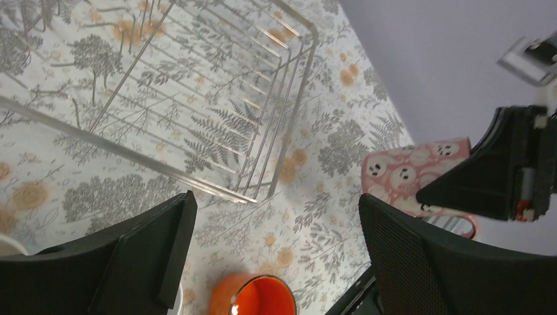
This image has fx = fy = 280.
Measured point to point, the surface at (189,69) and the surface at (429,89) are 57 centimeters apart.
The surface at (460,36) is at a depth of 60 centimeters.
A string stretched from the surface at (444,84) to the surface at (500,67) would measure 11 centimeters.
